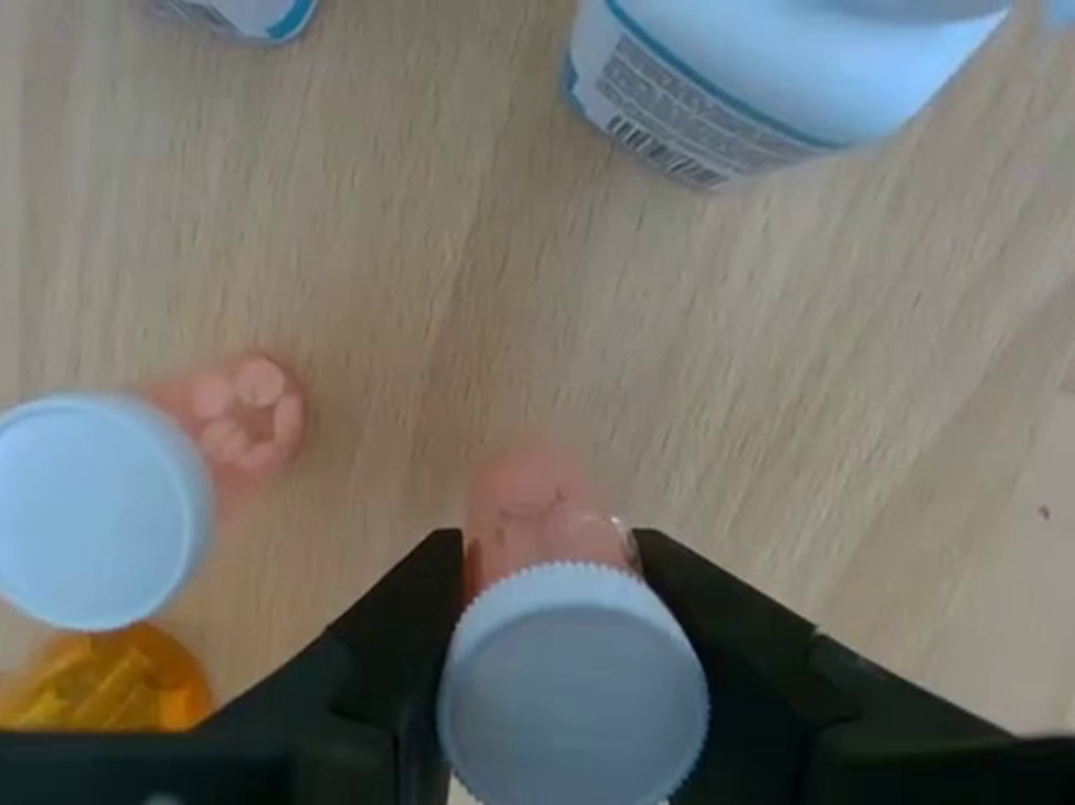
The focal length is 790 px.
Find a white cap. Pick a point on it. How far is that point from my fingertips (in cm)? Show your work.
Where the fingertips would meet: at (555, 565), depth ≈ 10.9 cm
White cap: at (577, 683), depth ≈ 7.3 cm
Ahead = object depth - fingertip depth = 7.3 - 10.9 = -3.6 cm
Right of the fingertips ≈ -0.1 cm
Down from the fingertips ≈ 0.5 cm
Distance = √(ahead² + right² + down²) = √((-3.6)² + (-0.1)² + 0.5²) = 3.6 cm
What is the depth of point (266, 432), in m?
0.136
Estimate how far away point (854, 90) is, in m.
0.067
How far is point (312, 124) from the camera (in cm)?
13.3
